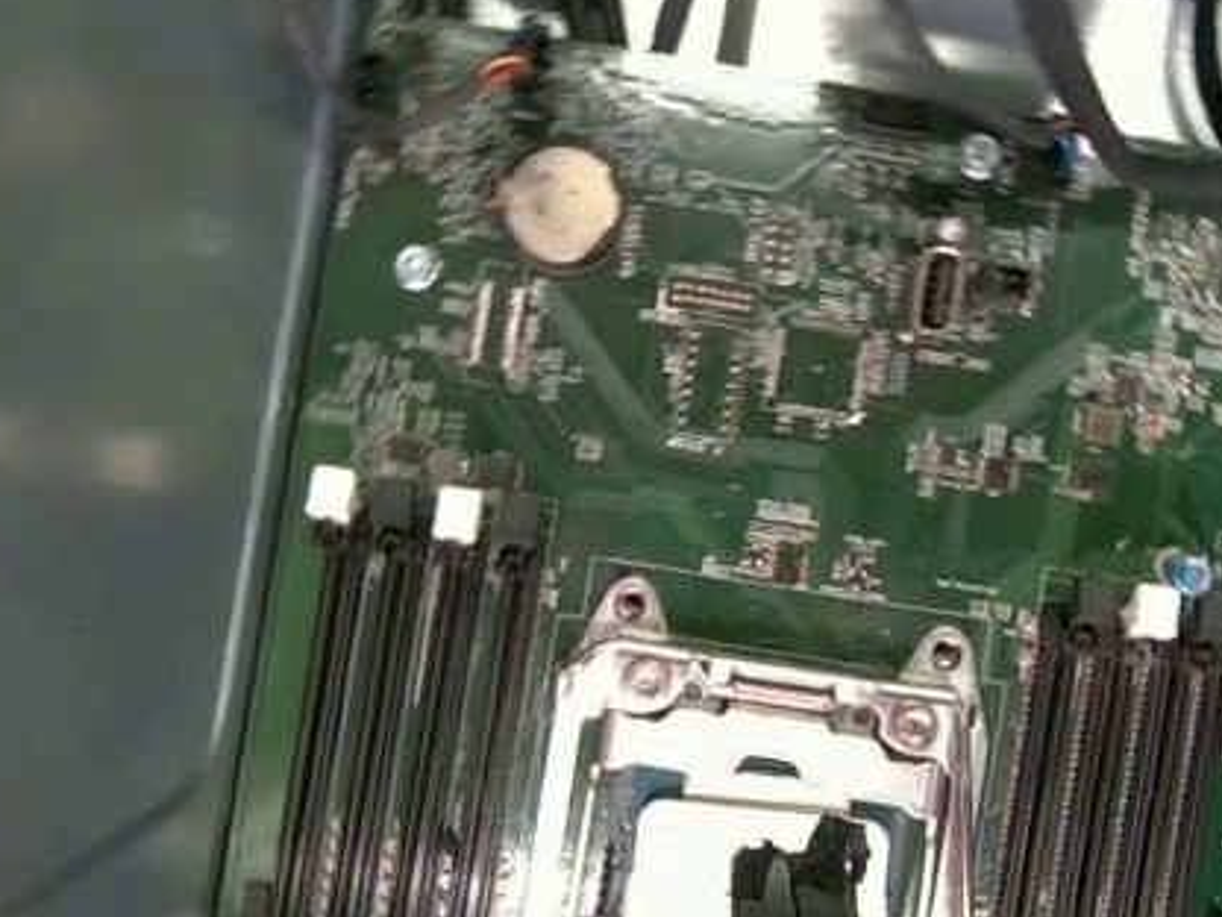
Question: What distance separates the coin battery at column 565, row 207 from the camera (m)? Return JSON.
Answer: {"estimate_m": 0.202}

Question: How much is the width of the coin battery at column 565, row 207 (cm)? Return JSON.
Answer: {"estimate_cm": 2.0}

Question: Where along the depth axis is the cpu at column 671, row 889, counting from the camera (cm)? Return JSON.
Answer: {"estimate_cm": 19.7}

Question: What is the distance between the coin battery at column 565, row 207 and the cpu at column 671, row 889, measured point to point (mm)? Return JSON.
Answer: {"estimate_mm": 118}

